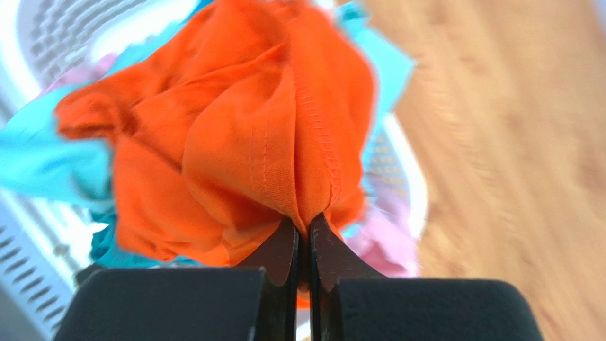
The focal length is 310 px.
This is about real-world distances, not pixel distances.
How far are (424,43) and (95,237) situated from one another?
0.410 m

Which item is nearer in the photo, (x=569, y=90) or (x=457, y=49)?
(x=457, y=49)

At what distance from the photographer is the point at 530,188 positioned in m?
0.438

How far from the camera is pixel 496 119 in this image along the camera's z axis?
42.3 centimetres

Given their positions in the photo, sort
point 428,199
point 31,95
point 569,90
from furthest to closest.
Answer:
point 569,90 → point 428,199 → point 31,95

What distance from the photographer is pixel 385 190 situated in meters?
0.305

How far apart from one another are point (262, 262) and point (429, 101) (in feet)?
1.234

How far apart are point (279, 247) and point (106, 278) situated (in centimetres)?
6.1

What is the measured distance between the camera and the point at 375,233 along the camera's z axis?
26.0 centimetres

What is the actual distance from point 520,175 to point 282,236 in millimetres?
454

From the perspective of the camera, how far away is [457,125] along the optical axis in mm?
407

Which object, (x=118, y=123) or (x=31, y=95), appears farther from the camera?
(x=31, y=95)

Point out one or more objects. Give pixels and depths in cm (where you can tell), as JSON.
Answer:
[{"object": "teal t-shirt", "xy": [35, 164], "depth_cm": 20.3}, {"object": "orange t-shirt", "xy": [234, 128]}]

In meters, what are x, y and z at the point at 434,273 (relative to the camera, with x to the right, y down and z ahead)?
(0.166, 0.130, 0.397)

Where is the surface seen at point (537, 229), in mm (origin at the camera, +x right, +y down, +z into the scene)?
(333, 81, 440)

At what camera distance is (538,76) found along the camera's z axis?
17.42 inches

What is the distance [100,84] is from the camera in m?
0.221

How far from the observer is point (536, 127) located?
0.441 meters
